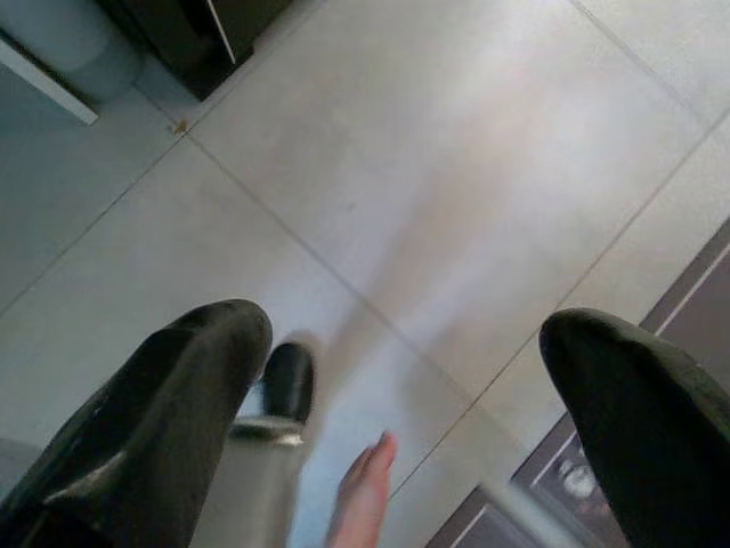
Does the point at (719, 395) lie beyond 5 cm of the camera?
Yep.
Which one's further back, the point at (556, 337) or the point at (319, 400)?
The point at (319, 400).
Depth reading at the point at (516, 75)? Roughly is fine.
73 cm.
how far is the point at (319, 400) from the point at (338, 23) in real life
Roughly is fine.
57 cm.
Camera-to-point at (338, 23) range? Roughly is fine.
71 cm.
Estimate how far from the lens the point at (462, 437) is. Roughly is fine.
68 cm.
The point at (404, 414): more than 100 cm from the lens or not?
Nope.
